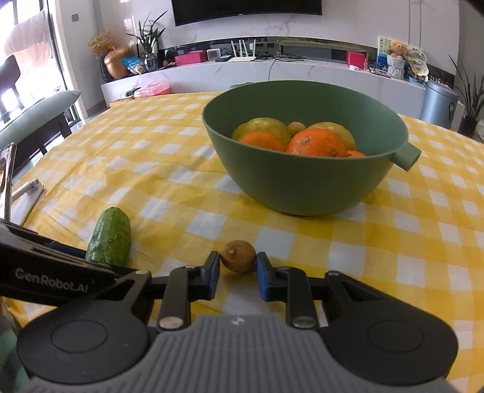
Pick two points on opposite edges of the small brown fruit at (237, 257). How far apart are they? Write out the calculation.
True span ≈ 2.3 cm
Edge pixels: (237, 239), (237, 273)
Span in pixels = 273 - 239 = 34 px
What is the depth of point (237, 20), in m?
1.380
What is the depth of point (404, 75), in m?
1.141
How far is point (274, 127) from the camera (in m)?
0.207
